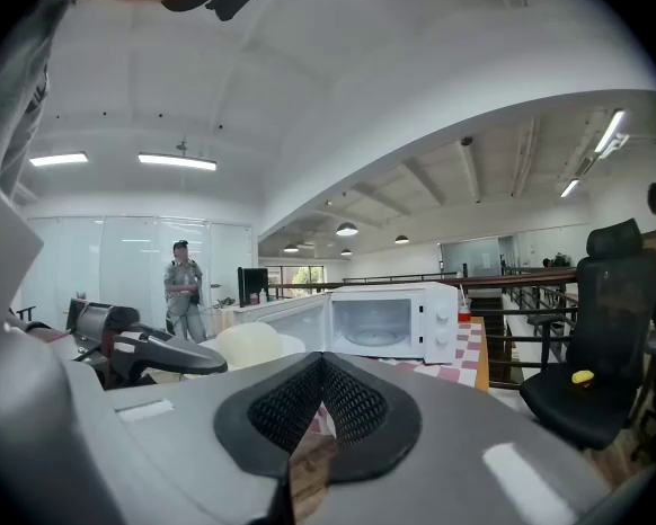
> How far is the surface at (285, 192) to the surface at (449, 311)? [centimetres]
Approximately 297.3 centimetres
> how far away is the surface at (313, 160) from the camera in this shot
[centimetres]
Approximately 222.1 centimetres
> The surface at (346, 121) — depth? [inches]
Approximately 67.8 inches
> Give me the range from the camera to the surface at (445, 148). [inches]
Approximately 99.6 inches
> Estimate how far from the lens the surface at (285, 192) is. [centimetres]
Approximately 282.7 centimetres
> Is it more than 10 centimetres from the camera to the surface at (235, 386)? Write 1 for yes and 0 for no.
0
